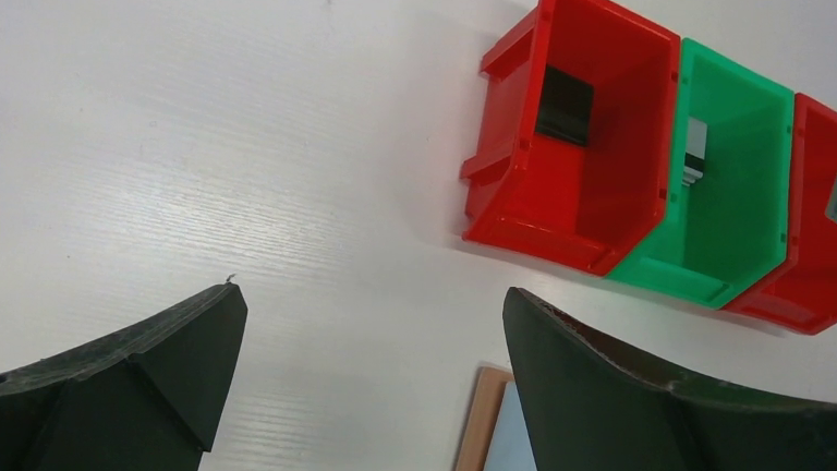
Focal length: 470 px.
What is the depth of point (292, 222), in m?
0.312
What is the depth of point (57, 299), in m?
0.265
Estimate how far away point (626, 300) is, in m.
0.397
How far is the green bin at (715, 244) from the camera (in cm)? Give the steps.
Real size ≈ 18.2 cm
Edges: (686, 299), (757, 74)
Size in pixels = sqrt((757 - 686)^2 + (299 - 74)^2) = 236 px
Distance from the camera = focal length * real size / size in pixels = 470 * 18.2 / 236 = 36.2 cm
